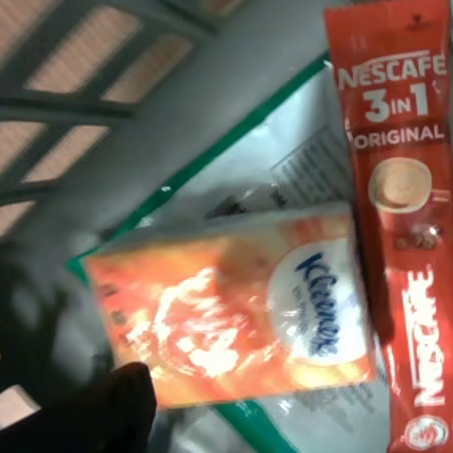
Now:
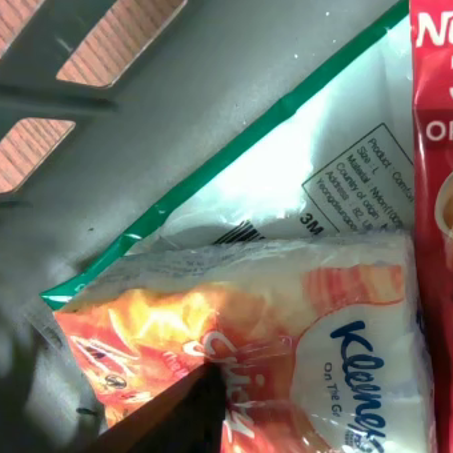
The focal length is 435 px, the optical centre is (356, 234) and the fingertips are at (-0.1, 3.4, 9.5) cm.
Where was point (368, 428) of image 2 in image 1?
[326, 337]
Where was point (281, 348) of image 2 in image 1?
[259, 277]
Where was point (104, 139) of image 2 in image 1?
[129, 140]
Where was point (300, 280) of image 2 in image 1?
[276, 226]
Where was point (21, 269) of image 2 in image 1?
[49, 244]
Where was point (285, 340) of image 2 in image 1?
[263, 271]
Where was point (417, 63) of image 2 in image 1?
[342, 99]
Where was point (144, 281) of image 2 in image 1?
[155, 238]
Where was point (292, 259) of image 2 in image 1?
[268, 217]
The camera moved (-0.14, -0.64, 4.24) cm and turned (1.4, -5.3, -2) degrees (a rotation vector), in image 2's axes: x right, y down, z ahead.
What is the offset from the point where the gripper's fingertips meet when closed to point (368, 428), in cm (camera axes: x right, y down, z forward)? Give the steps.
Same point in image 1: (326, 337)
Lens distortion: small
Corrected for the turn = (326, 337) rotated by (-1.4, 5.3, 2) degrees = (362, 348)
Parallax in y = 348 - 428 = -80 px
Pixels from centre = 348 - 234 = 114 px
Depth = (focal length * move down - pixels from centre * move ahead) / parallax = (435 * (-0.64) - 114 * 4.24) / (-80) = (-278.4 - 483.36) / (-80) = -761.76 / (-80) = 9.5 cm
Right of the camera = (x - centre x) * depth / focal length = (368 - 356) * 9.5 / 435 = 0.3 cm
Down from the camera = (y - centre y) * depth / focal length = (428 - 234) * 9.5 / 435 = 4.2 cm
Offset = (right, down, depth) - fingertips = (0.3, 4.2, 9.5) - (-0.1, 3.4, 9.5) = (0.4, 0.8, 0.0) cm
Is that point where the fingertips would close? yes
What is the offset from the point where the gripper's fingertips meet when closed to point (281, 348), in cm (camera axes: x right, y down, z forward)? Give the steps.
Same point in image 1: (259, 277)
Lens distortion: small
Corrected for the turn = (259, 277) rotated by (-1.4, 5.3, 2) degrees = (299, 284)
Parallax in y = 284 - 348 = -64 px
Pixels from centre = 284 - 234 = 50 px
Depth = (focal length * move down - pixels from centre * move ahead) / parallax = (435 * (-0.64) - 50 * 4.24) / (-64) = (-278.4 - 212) / (-64) = -490.4 / (-64) = 7.7 cm
Right of the camera = (x - centre x) * depth / focal length = (281 - 356) * 7.7 / 435 = -1.3 cm
Down from the camera = (y - centre y) * depth / focal length = (348 - 234) * 7.7 / 435 = 2.0 cm
Offset = (right, down, depth) - fingertips = (-1.3, 2.0, 7.7) - (-0.1, 3.4, 9.5) = (-1.2, -1.4, -1.8) cm
Is that point where the fingertips would close? no
